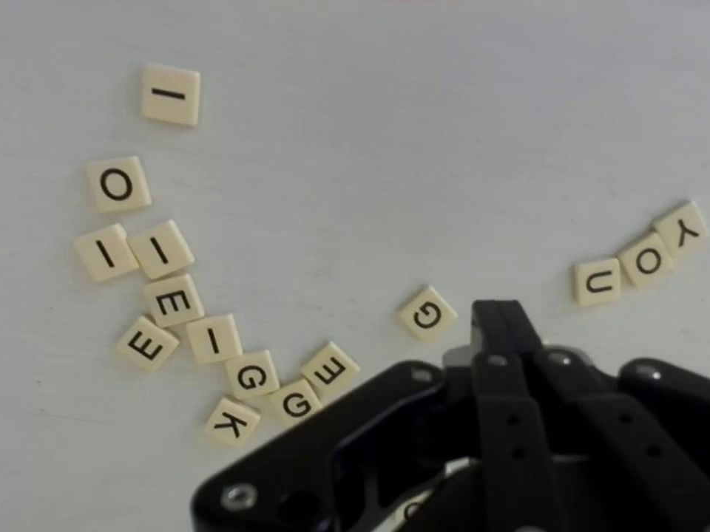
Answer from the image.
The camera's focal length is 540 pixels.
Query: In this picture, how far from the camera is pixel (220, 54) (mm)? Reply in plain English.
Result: Its depth is about 195 mm.
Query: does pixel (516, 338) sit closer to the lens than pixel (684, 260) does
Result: yep
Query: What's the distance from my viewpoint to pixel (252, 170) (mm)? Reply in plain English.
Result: Around 207 mm.
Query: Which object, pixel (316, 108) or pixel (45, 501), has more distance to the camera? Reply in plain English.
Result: Pixel (45, 501) is more distant.
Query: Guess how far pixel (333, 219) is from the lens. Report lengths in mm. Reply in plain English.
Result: 213 mm from the camera.
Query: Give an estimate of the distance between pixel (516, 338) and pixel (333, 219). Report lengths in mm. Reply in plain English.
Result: Roughly 98 mm.
